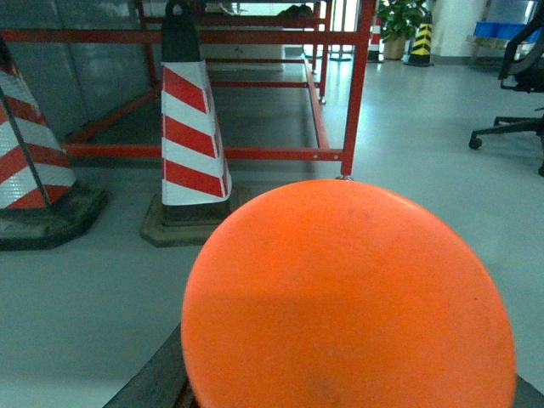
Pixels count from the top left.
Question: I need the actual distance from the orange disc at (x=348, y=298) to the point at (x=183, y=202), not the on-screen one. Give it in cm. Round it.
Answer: 106 cm

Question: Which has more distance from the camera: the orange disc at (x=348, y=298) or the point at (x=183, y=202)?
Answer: The point at (x=183, y=202)

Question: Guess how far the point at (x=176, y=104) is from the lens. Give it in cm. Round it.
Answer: 96 cm

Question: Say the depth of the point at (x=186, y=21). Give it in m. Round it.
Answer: 0.89 m

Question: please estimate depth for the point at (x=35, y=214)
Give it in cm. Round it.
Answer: 106 cm

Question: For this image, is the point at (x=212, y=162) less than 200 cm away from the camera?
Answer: Yes

